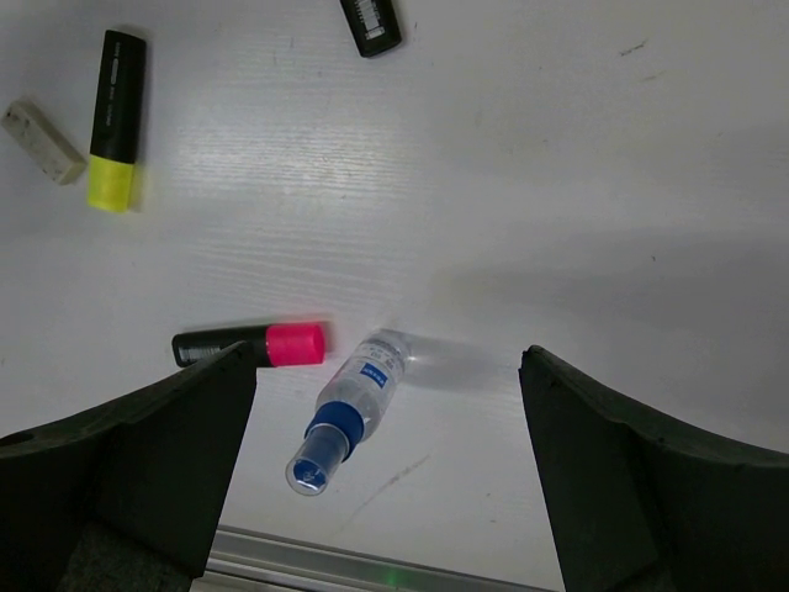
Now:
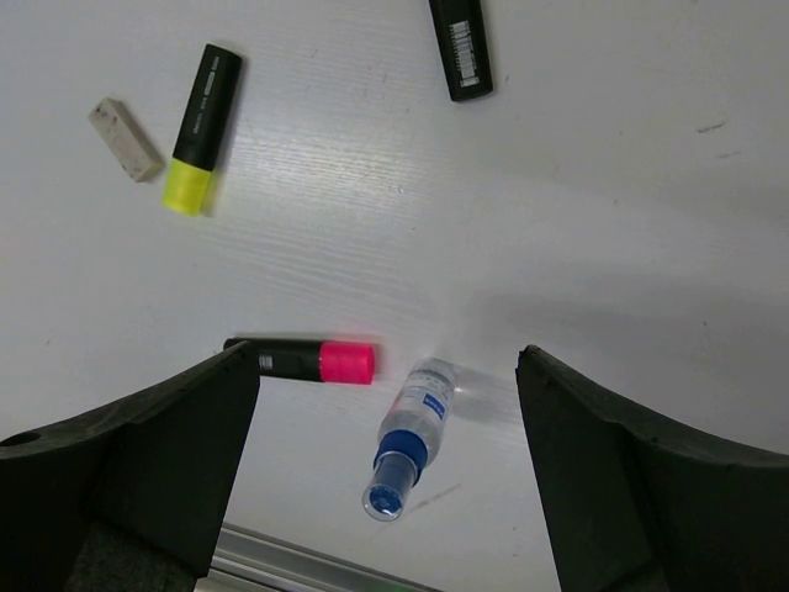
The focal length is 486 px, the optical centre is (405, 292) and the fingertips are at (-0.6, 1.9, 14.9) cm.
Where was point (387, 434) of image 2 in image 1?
[321, 407]
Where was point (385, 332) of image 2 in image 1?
[331, 309]
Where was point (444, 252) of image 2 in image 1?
[379, 218]
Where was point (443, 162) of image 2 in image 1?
[363, 123]
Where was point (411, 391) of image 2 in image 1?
[351, 362]
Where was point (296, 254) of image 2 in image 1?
[230, 239]
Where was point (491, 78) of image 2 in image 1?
[398, 27]
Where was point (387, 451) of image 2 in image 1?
[318, 423]
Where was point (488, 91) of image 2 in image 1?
[397, 42]
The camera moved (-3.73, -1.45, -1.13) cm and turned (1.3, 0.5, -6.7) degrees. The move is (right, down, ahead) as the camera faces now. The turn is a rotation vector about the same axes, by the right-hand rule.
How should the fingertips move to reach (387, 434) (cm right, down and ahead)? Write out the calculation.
Same point in image 1: (321, 407)
Lens distortion: small
With the camera's turn undone = (321, 407) rotated by (-1.3, -0.5, 6.7) degrees = (303, 408)
Shift in x = 303 - 387 = -84 px
Pixels from centre = 303 - 405 = -102 px
Depth = (focal length · move right - pixels from centre · move ahead) / shift = (486 · (-3.73) - (-102) · (-1.13)) / (-84) = (-1812.78 - 115.26) / (-84) = -1928.04 / (-84) = 23.0 cm
Right of the camera = (x - centre x) · depth / focal length = (387 - 405) · 23.0 / 486 = -0.9 cm
Down from the camera = (y - centre y) · depth / focal length = (434 - 292) · 23.0 / 486 = 6.7 cm
From the fingertips = (right, down, depth) - fingertips = (-0.9, 6.7, 23.0) - (-0.6, 1.9, 14.9) = (-0.3, 4.8, 8.1) cm
Between the fingers? no
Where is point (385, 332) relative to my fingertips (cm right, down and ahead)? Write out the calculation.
Same point in image 1: (331, 309)
Lens distortion: small
With the camera's turn undone = (331, 309) rotated by (-1.3, -0.5, 6.7) degrees = (324, 311)
Shift in x = 324 - 385 = -61 px
Pixels from centre = 324 - 405 = -81 px
Depth = (focal length · move right - pixels from centre · move ahead) / shift = (486 · (-3.73) - (-81) · (-1.13)) / (-61) = (-1812.78 - 91.53) / (-61) = -1904.31 / (-61) = 31.2 cm
Right of the camera = (x - centre x) · depth / focal length = (385 - 405) · 31.2 / 486 = -1.3 cm
Down from the camera = (y - centre y) · depth / focal length = (332 - 292) · 31.2 / 486 = 2.6 cm
From the fingertips = (right, down, depth) - fingertips = (-1.3, 2.6, 31.2) - (-0.6, 1.9, 14.9) = (-0.7, 0.7, 16.3) cm
Between the fingers? no
